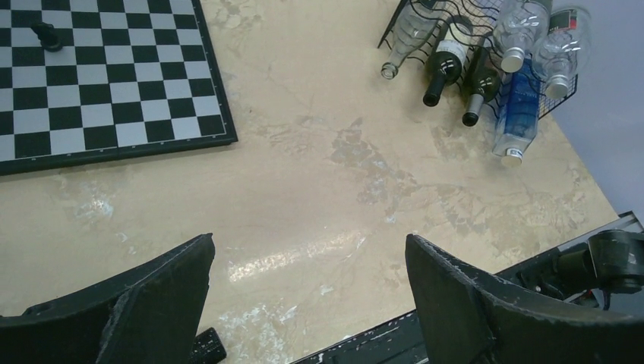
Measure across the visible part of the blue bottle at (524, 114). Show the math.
Real span: about 7.0 cm
Opposite edges: (502, 107), (537, 119)
Span in the image = sqrt((537 - 502)^2 + (119 - 107)^2) = 37 px
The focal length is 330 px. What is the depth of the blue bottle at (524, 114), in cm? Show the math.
Distance from the camera = focal length * real span / span in the image = 330 * 7.0 / 37 = 62.4 cm
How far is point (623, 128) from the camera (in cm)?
70.0
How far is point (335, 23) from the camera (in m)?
0.701
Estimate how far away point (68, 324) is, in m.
0.062
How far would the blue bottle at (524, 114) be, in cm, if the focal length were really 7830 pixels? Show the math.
Distance from the camera = focal length * real span / span in the image = 7830 * 7.0 / 37 = 1481.4 cm
